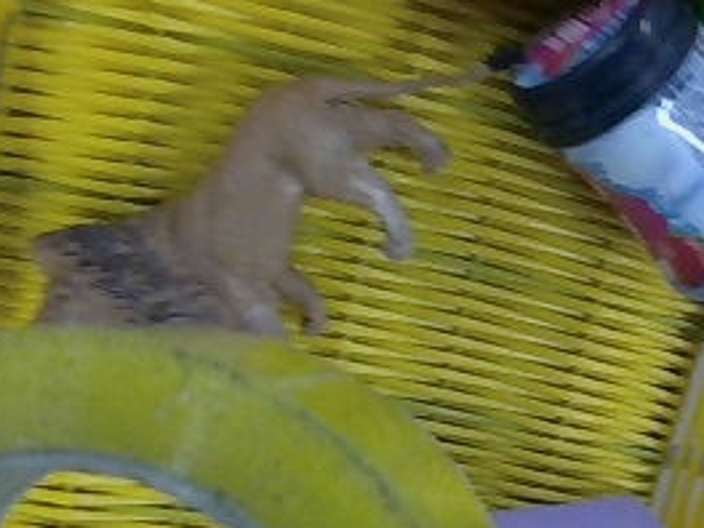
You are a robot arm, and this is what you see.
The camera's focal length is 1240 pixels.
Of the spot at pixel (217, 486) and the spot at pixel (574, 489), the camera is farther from the spot at pixel (574, 489).
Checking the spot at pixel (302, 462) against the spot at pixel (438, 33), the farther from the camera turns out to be the spot at pixel (438, 33).
